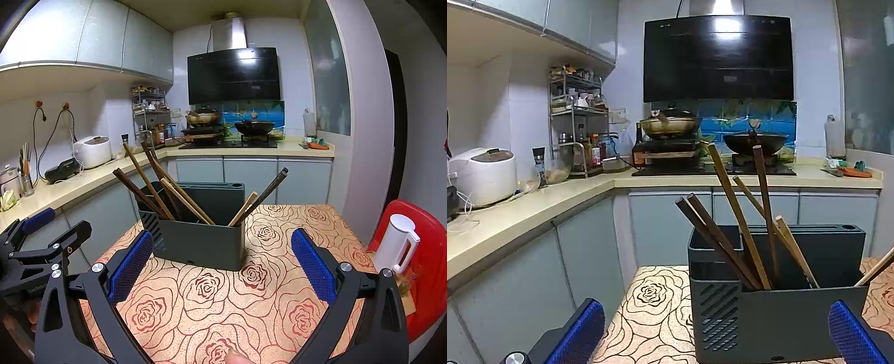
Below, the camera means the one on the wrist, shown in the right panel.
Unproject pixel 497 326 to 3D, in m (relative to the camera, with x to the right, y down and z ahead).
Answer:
(-0.430, 0.312, 0.508)

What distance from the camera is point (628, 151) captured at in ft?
5.47

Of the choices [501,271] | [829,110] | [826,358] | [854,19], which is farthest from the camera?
[829,110]

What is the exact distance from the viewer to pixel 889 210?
888 mm

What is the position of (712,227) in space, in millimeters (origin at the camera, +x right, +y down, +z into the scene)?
(37, 39, 238)

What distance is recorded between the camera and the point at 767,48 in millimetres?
1392

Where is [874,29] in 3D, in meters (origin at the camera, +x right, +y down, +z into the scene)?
(0.894, -0.776, 0.915)

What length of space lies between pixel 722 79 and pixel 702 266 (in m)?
1.40

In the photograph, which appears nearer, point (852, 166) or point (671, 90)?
point (852, 166)

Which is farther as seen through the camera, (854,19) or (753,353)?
(854,19)

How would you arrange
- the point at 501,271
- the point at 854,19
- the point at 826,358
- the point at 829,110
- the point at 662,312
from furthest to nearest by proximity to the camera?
1. the point at 829,110
2. the point at 854,19
3. the point at 501,271
4. the point at 662,312
5. the point at 826,358

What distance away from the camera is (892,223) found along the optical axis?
861 mm

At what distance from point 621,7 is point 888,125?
5.684 ft

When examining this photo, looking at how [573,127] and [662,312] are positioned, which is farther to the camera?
[573,127]

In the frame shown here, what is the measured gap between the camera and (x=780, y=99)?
4.691 feet

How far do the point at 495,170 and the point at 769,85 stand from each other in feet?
4.52

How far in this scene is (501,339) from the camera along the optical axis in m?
0.51

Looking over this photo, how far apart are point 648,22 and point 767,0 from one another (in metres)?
0.74

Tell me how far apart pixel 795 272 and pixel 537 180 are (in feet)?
3.77

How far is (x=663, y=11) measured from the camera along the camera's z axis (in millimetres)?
1578

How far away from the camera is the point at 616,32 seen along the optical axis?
1666 mm

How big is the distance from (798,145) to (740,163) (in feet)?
1.48

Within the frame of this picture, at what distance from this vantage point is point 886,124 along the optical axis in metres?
0.93
